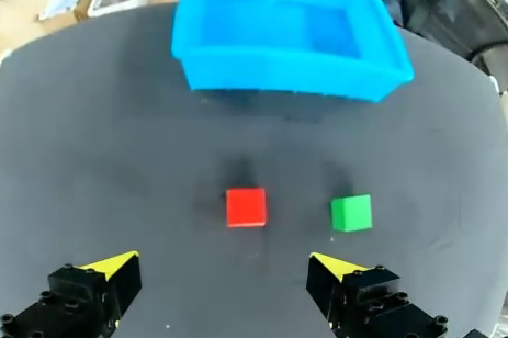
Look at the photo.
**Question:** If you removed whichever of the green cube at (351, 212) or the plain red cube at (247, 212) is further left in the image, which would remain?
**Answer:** The green cube

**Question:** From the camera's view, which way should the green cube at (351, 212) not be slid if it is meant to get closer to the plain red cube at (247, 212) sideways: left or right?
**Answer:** Right

